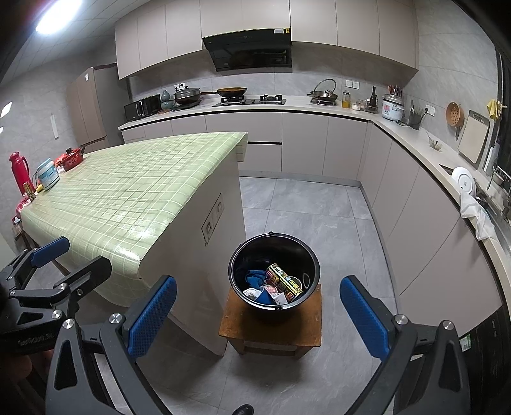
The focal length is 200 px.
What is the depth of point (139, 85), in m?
1.99
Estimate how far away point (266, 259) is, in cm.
63.7
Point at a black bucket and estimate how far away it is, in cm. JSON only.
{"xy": [261, 251], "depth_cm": 61.3}
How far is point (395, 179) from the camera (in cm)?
111.2
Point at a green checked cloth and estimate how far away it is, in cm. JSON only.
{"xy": [112, 205], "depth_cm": 41.4}
